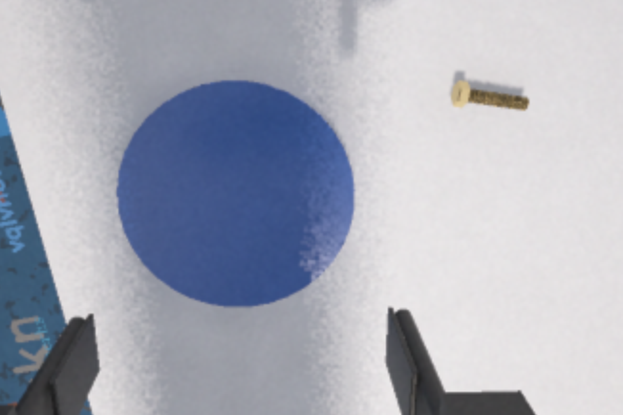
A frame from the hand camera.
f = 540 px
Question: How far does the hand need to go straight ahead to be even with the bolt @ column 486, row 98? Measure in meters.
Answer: 0.095 meters

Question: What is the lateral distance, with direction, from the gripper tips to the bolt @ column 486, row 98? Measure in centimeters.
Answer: right 9.4 centimeters

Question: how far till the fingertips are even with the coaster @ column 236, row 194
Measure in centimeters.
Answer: 9.8 centimeters

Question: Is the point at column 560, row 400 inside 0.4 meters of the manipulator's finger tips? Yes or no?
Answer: yes

